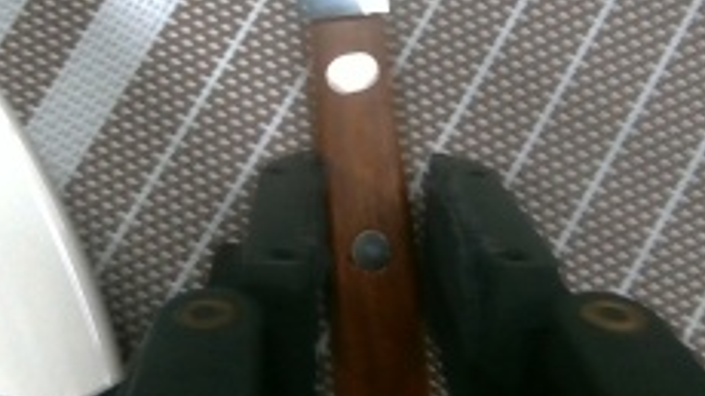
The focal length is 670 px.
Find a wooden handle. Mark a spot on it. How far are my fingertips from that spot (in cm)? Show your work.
Where the fingertips would meet: pixel (370, 235), depth: about 11.2 cm
Wooden handle: pixel (378, 360), depth: about 9.0 cm
Ahead = object depth - fingertip depth = 9.0 - 11.2 = -2.2 cm
Right of the fingertips: about -0.1 cm
Down from the fingertips: about 1.6 cm
Total distance = sqrt(ahead^2 + right^2 + down^2) = sqrt((-2.2)^2 + (-0.1)^2 + 1.6^2) = 2.7 cm
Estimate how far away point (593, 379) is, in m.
0.061
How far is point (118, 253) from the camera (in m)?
0.112
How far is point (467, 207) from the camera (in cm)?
8.3
